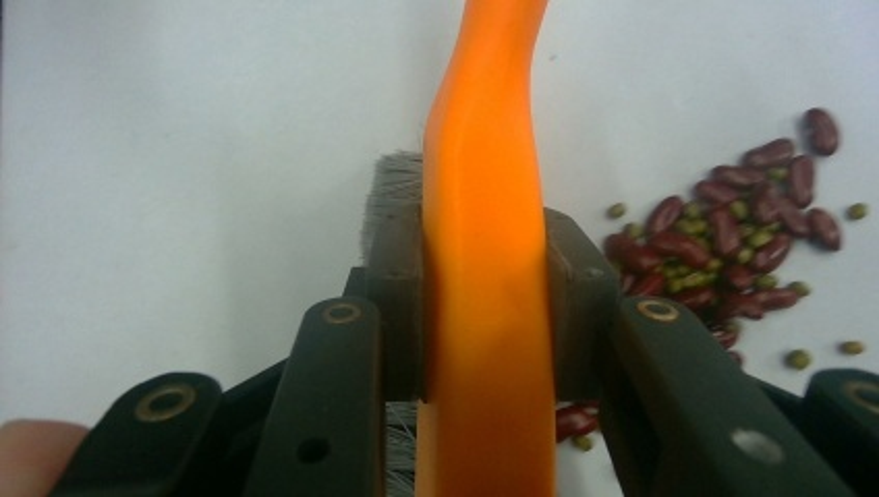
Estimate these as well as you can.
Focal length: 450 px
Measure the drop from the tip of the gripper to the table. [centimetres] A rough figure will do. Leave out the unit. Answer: 3
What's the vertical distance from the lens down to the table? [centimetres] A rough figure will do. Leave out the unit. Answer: 14
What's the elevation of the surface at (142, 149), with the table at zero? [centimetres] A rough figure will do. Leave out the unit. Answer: 0
